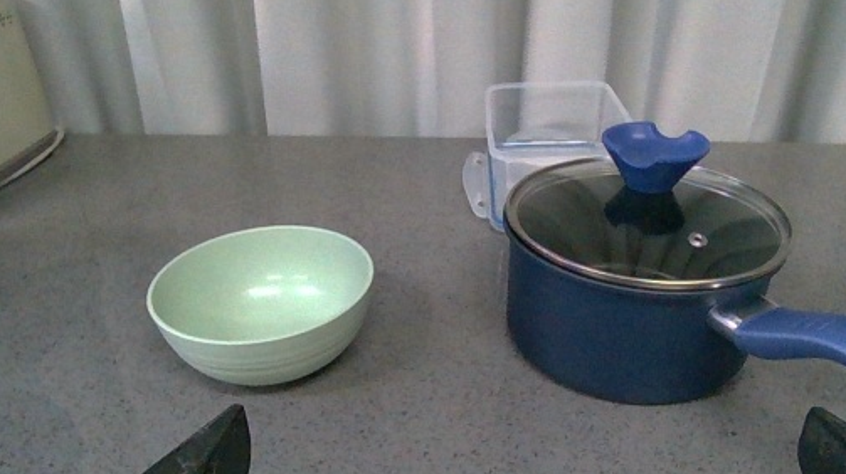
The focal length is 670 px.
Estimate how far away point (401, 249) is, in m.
0.554
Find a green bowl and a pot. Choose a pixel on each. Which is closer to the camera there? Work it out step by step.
Green bowl: pixel (259, 306), depth: about 46.1 cm
Pot: pixel (602, 315), depth: about 36.1 cm
Comparison: 36.1 < 46.1
Answer: pot
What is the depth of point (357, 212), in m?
0.615
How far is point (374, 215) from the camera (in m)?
0.607
